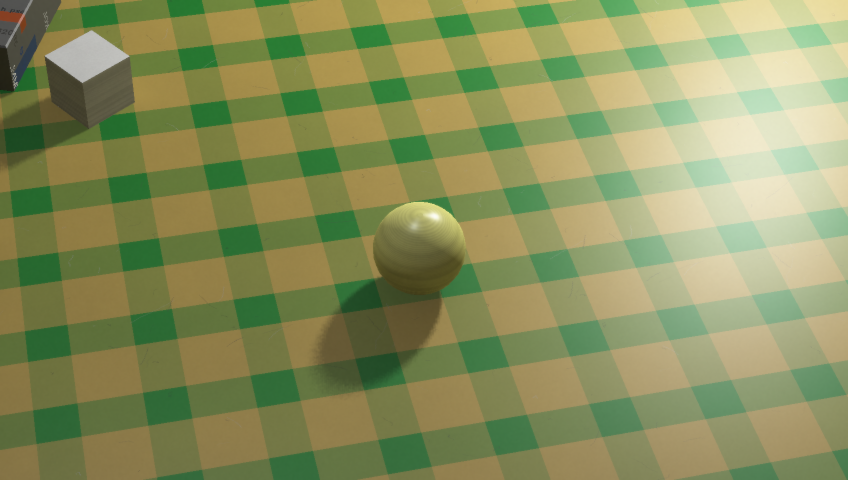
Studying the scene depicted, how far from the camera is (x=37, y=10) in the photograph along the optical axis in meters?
0.850

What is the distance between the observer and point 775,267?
0.763m

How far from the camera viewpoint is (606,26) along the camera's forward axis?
2.902 ft

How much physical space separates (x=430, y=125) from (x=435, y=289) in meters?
0.122

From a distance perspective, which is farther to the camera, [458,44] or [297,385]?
[458,44]

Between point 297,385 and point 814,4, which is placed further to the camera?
point 814,4

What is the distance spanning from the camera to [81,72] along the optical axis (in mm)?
801

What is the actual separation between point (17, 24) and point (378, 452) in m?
0.296

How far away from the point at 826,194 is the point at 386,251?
0.218 metres

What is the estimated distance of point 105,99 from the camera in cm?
81.3

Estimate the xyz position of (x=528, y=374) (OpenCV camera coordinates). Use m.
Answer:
(0.043, 0.056, 0.713)

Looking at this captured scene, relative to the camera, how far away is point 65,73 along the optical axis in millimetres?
803

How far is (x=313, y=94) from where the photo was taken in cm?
83.9

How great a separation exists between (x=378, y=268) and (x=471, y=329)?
0.155 ft

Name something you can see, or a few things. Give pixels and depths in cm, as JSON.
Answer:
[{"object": "block", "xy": [90, 79], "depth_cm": 79.8}]

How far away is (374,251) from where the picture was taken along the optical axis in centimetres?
73.0

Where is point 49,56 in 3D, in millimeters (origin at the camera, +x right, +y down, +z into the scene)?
(-176, -86, 809)

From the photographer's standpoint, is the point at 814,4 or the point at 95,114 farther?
the point at 814,4
